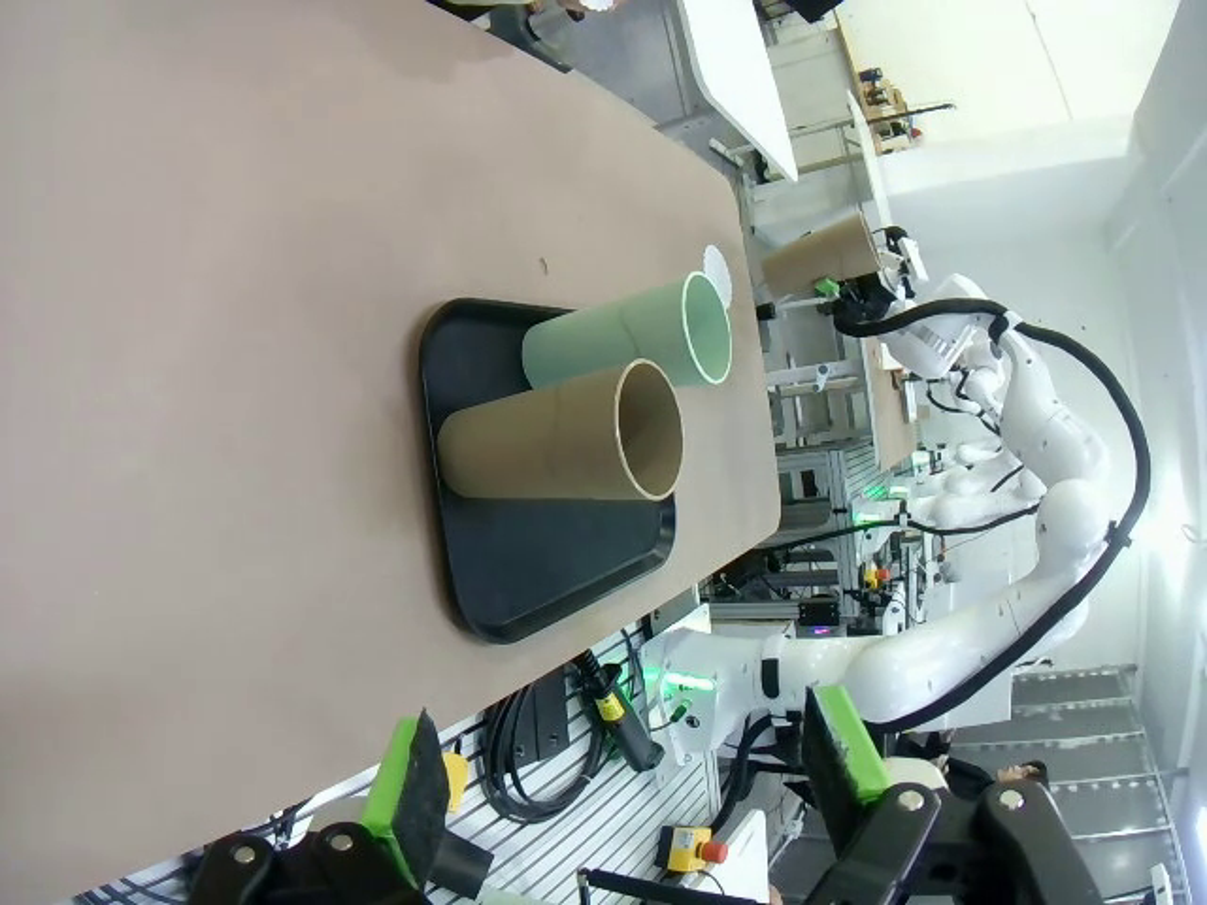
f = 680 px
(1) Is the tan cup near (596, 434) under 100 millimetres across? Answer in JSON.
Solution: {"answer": true}
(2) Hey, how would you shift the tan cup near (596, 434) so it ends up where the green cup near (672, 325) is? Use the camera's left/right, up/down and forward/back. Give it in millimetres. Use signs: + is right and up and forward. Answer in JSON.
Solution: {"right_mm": 53, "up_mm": 81, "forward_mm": 90}
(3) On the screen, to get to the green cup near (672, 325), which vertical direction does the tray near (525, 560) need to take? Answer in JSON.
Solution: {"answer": "up"}
